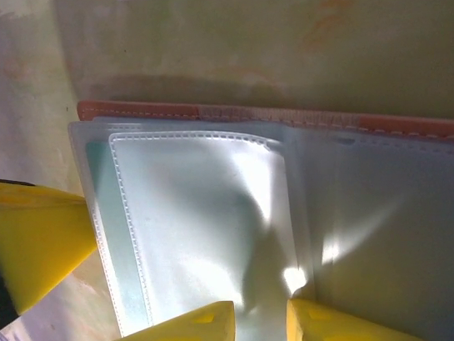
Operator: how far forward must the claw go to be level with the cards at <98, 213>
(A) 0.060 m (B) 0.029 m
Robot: (B) 0.029 m
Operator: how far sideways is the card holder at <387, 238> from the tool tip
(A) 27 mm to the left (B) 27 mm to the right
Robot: (B) 27 mm to the right
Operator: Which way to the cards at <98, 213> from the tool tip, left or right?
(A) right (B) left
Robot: (B) left
